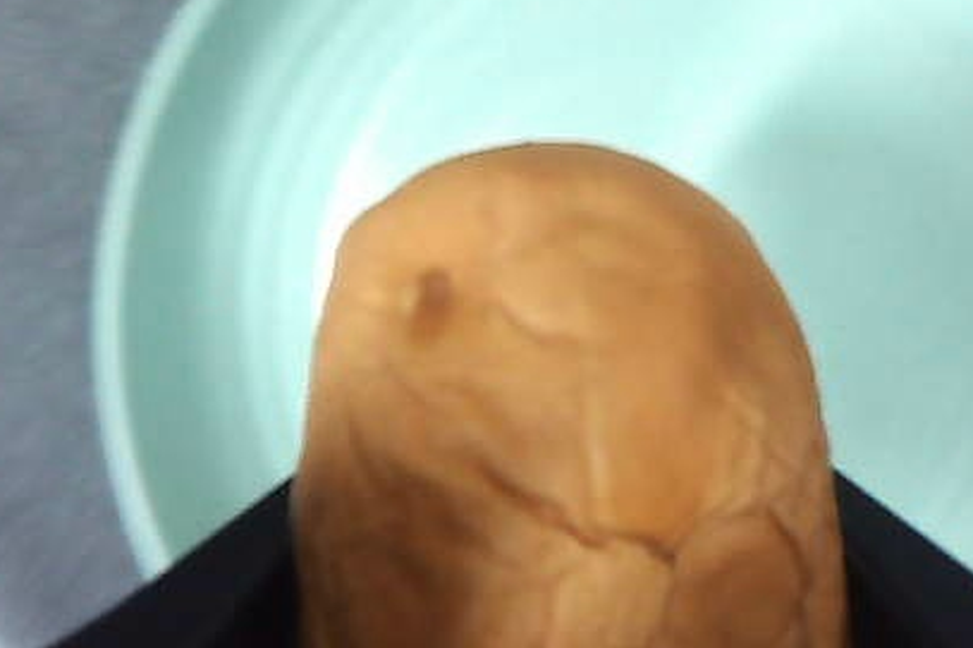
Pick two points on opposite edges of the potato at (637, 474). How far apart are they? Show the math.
Actual span ~ 4.6 cm
Edge pixels: (300, 474), (830, 474)
Apparent span = 830 - 300 = 530 px
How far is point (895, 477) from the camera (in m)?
0.196
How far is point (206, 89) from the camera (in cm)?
19.8
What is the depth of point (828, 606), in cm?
9.0
